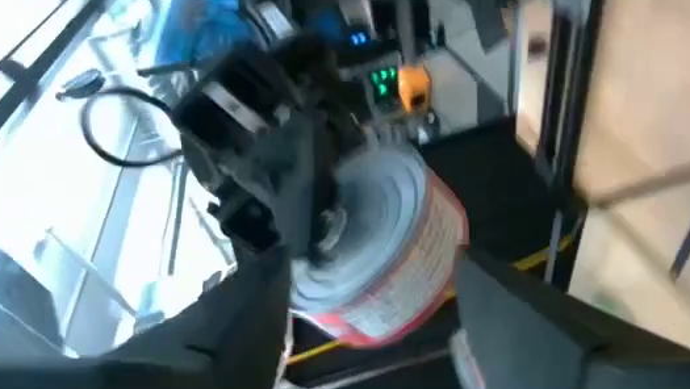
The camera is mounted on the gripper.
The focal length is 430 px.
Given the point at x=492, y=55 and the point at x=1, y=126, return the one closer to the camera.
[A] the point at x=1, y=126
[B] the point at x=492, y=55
[A]
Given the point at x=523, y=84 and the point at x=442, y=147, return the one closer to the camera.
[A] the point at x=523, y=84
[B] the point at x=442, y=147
[A]
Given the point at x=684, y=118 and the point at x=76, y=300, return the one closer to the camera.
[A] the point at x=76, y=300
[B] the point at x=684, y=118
[B]
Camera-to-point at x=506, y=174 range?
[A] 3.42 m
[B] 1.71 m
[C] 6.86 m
[B]
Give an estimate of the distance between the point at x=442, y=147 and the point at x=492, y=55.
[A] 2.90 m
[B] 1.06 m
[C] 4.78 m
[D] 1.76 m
[B]
